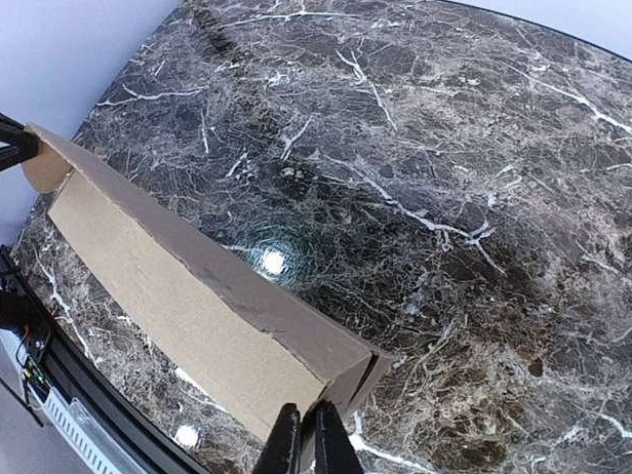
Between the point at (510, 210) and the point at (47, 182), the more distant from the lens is the point at (510, 210).
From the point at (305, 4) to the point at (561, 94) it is 42.7 centimeters.
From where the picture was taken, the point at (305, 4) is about 51.2 centimeters away.
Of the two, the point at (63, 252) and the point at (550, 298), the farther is the point at (63, 252).
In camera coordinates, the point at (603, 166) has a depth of 30.2 centimeters.
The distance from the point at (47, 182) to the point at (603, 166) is 54.3 centimeters.
